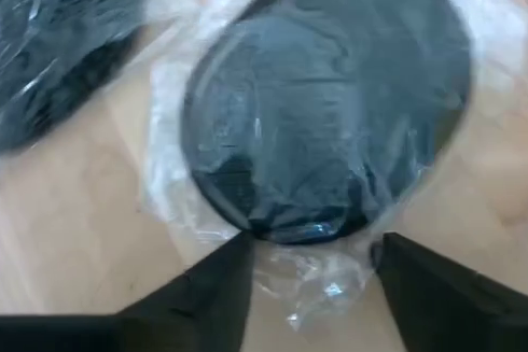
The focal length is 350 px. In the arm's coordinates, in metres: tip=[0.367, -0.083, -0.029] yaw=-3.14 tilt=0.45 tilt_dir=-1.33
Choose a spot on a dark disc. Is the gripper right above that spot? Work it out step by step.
Dark disc: pixel (328, 93)
Where the gripper would land: (314, 244)
Error right in the image: about 0.004 m
Error up in the image: about 0.042 m
Image right, in the arm's axes = (cos(yaw), sin(yaw)) = (cos(-3.14), sin(-3.14)) = (-1.000, -0.002)
Image up, in the arm's axes = (-sin(yaw), cos(yaw)) = (0.002, -1.000)
Move = error right * image right + error up * image up = 0.004 * (-1.000, -0.002) + 0.042 * (0.002, -1.000) = (-0.004, -0.042) m
Goal = tip + move = (0.367, -0.083) + (-0.004, -0.042) = (0.363, -0.125) m
Length of the move = sqrt((-0.004)^2 + (-0.042)^2) = 0.042 m
Lined up (within 0.02 m)? 0.042 >= 0.02, so no
